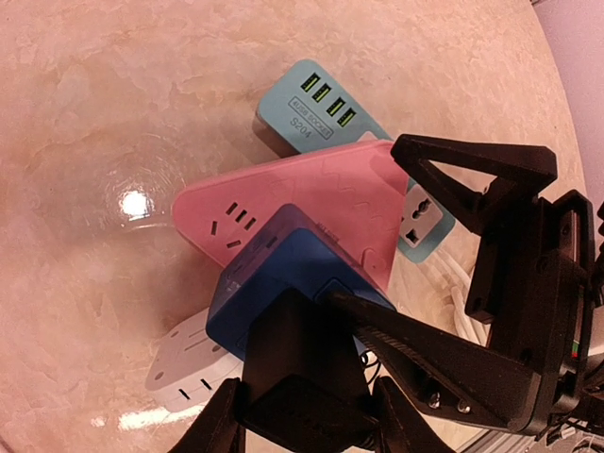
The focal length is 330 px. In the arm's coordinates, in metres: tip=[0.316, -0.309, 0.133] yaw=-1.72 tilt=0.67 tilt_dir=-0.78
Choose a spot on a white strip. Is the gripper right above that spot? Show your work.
White strip: pixel (189, 363)
Going straight down, the gripper lands at: (307, 392)
Error right in the picture ≈ -0.030 m
Error up in the picture ≈ -0.009 m (measured in the arm's xy plane; from this camera angle, the point appears above the landing spot)
Picture right, in the arm's axes = (cos(yaw), sin(yaw)) = (cos(-1.72), sin(-1.72)) = (-0.149, -0.989)
Picture up, in the arm's axes = (-sin(yaw), cos(yaw)) = (0.989, -0.149)
Move = error right × picture right + error up × picture up = -0.030 × (-0.149, -0.989) + (-0.009) × (0.989, -0.149) = (-0.004, 0.031) m
New position = tip + move = (0.316, -0.309) + (-0.004, 0.031) = (0.312, -0.278) m
Length of the move = √((-0.004)² + 0.031²) = 0.031 m
Lined up (within 0.02 m)? 0.031 ≥ 0.02, so no
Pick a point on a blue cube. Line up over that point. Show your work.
Blue cube: pixel (274, 274)
Going straight down, the gripper lands at: (307, 392)
Error right in the picture ≈ 0.000 m
Error up in the picture ≈ 0.036 m
Picture right, in the arm's axes = (cos(yaw), sin(yaw)) = (cos(-1.72), sin(-1.72)) = (-0.149, -0.989)
Picture up, in the arm's axes = (-sin(yaw), cos(yaw)) = (0.989, -0.149)
Move = error right × picture right + error up × picture up = 0.000 × (-0.149, -0.989) + 0.036 × (0.989, -0.149) = (0.036, -0.005) m
New position = tip + move = (0.316, -0.309) + (0.036, -0.005) = (0.352, -0.314) m
Length of the move = √(0.036² + (-0.005)²) = 0.036 m
Lined up before the move (within 0.02 m)? 0.036 ≥ 0.02, so no
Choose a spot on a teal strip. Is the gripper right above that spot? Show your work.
Teal strip: pixel (321, 104)
Going straight down, the gripper lands at: (307, 392)
Error right in the picture ≈ 0.051 m
Error up in the picture ≈ 0.134 m
Picture right, in the arm's axes = (cos(yaw), sin(yaw)) = (cos(-1.72), sin(-1.72)) = (-0.149, -0.989)
Picture up, in the arm's axes = (-sin(yaw), cos(yaw)) = (0.989, -0.149)
Move = error right × picture right + error up × picture up = 0.051 × (-0.149, -0.989) + 0.134 × (0.989, -0.149) = (0.125, -0.070) m
New position = tip + move = (0.316, -0.309) + (0.125, -0.070) = (0.441, -0.379) m
Length of the move = √(0.125² + (-0.070)²) = 0.143 m
Lined up (within 0.02 m)? 0.143 ≥ 0.02, so no
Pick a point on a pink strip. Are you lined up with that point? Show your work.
Pink strip: pixel (326, 186)
Going straight down, the gripper lands at: (307, 392)
Error right in the picture ≈ 0.042 m
Error up in the picture ≈ 0.077 m
Picture right, in the arm's axes = (cos(yaw), sin(yaw)) = (cos(-1.72), sin(-1.72)) = (-0.149, -0.989)
Picture up, in the arm's axes = (-sin(yaw), cos(yaw)) = (0.989, -0.149)
Move = error right × picture right + error up × picture up = 0.042 × (-0.149, -0.989) + 0.077 × (0.989, -0.149) = (0.070, -0.053) m
New position = tip + move = (0.316, -0.309) + (0.070, -0.053) = (0.386, -0.362) m
Length of the move = √(0.070² + (-0.053)²) = 0.088 m
Lined up (within 0.02 m)? 0.088 ≥ 0.02, so no
